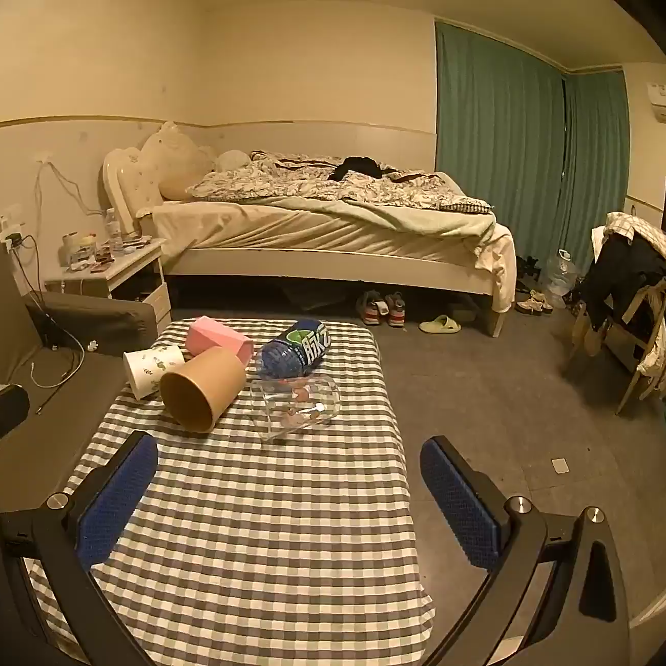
Operator: If a sheet slid horizontally across the camera's lens and covered the blue bottle at <294, 352> before the brown paper cup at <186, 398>, which side did it come in from, right or left?
Robot: Right.
Operator: On a slide of this picture viewed from its reverse side, which way from the brown paper cup is the blue bottle at <294, 352>, right or left?
Robot: Left.
